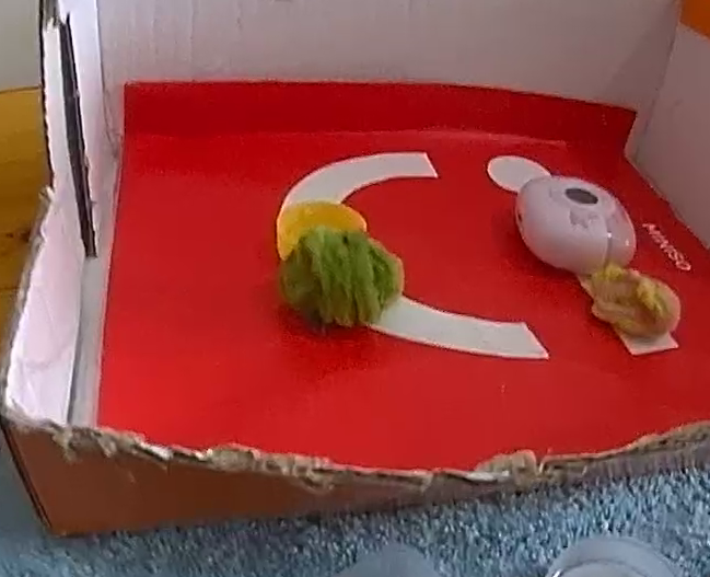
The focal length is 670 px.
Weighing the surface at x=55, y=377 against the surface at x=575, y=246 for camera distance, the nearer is the surface at x=55, y=377.
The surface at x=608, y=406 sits 19cm from the camera.
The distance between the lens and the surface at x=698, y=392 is 20cm.
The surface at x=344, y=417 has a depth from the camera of 18cm.
